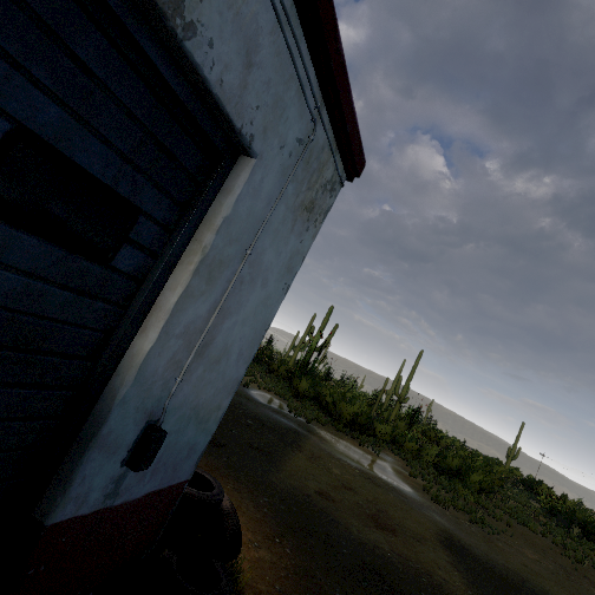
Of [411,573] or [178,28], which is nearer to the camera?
[178,28]

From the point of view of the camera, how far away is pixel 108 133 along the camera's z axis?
1723 millimetres

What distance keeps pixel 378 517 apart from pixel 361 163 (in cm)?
827

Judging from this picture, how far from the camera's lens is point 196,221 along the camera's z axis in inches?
92.2

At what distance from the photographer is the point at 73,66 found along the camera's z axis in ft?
4.93

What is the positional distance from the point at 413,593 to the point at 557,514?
2852cm

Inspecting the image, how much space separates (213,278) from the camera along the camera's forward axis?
2521mm

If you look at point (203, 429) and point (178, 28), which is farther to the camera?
point (203, 429)

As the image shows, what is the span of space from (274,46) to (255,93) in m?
0.28

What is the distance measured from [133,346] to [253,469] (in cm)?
629

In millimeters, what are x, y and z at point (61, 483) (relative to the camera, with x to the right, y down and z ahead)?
(-1280, 1011, 2173)

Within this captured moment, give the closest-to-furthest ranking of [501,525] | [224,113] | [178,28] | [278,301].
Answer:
[178,28]
[224,113]
[278,301]
[501,525]

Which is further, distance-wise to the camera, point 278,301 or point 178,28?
point 278,301

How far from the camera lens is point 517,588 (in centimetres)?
848

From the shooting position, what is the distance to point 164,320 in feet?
7.49

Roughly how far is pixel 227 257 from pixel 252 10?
138 centimetres

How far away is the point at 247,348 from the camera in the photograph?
11.0 ft

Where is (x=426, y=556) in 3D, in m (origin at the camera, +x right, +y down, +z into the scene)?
(2.63, 5.25, 7.60)

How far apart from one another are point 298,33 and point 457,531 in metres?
13.0

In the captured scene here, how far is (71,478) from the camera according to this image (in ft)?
7.10

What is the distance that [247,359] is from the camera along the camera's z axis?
11.3 feet

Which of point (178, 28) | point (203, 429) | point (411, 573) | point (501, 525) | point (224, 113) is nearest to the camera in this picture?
point (178, 28)

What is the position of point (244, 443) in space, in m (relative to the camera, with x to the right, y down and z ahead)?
(-1.27, 3.56, 9.44)
